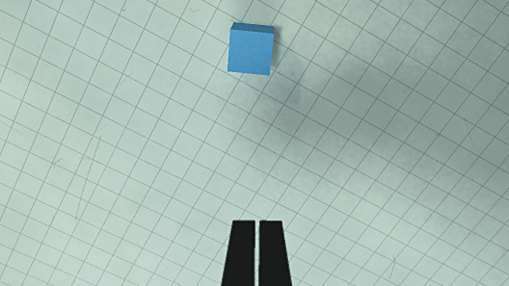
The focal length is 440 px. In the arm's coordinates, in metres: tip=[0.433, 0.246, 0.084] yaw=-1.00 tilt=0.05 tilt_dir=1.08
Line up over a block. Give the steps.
Block: at (250, 48)
Where the gripper would land: (265, 72)
Gap right in the image ≈ -0.010 m
Gap up in the image ≈ 0.016 m
Image right, in the arm's axes = (cos(yaw), sin(yaw)) = (cos(-1.00), sin(-1.00)) = (0.540, -0.841)
Image up, in the arm's axes = (-sin(yaw), cos(yaw)) = (0.841, 0.540)
Move = gap right × image right + gap up × image up = -0.010 × (0.540, -0.841) + 0.016 × (0.841, 0.540) = (0.008, 0.017) m
New position = tip + move = (0.433, 0.246) + (0.008, 0.017) = (0.441, 0.263) m
Distance to move = √(0.008² + 0.017²) = 0.019 m
Lined up before the move (within 0.02 m)? 0.019 < 0.02, so yes
